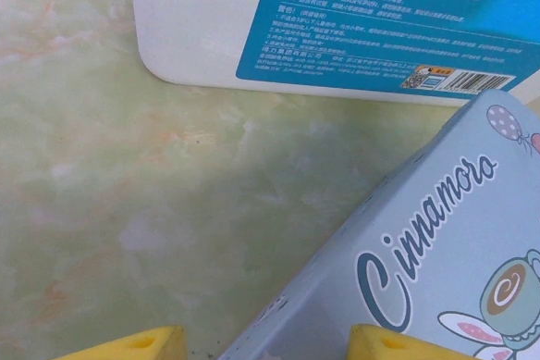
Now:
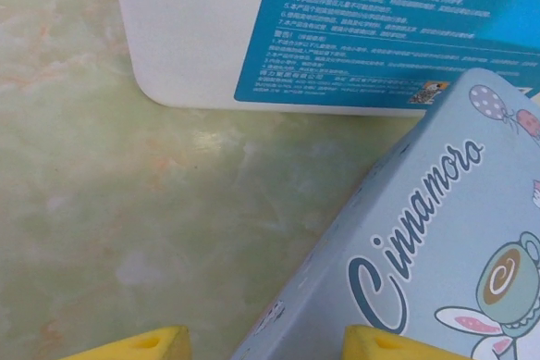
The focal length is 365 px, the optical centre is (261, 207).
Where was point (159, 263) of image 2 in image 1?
[162, 230]
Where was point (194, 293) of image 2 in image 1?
[196, 260]
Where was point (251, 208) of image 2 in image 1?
[250, 182]
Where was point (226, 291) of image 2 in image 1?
[226, 258]
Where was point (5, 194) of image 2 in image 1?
[10, 160]
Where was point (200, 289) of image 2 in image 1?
[201, 256]
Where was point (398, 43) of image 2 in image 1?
[393, 24]
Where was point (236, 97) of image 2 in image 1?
[237, 75]
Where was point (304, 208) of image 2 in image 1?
[302, 184]
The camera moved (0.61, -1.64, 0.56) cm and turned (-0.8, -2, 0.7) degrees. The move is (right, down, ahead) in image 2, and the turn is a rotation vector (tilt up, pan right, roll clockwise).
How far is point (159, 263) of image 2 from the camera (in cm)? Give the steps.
In image 1: (162, 230)
Lens distortion: small
Corrected for the turn = (162, 230) rotated by (0.8, 2, -0.7) degrees = (176, 226)
Disparity in y = 226 - 263 = -37 px
Pixels from centre = 226 - 207 = 19 px
Depth = (focal length * move down - pixels from centre * move ahead) / disparity = (365 * (-1.64) - 19 * 0.56) / (-37) = (-598.6 - 10.64) / (-37) = -609.24 / (-37) = 16.5 cm
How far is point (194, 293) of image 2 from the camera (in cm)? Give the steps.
In image 1: (196, 260)
Lens distortion: small
Corrected for the turn = (196, 260) rotated by (0.8, 2, -0.7) degrees = (210, 255)
Disparity in y = 255 - 293 = -38 px
Pixels from centre = 255 - 207 = 48 px
Depth = (focal length * move down - pixels from centre * move ahead) / disparity = (365 * (-1.64) - 48 * 0.56) / (-38) = (-598.6 - 26.88) / (-38) = -625.48 / (-38) = 16.5 cm
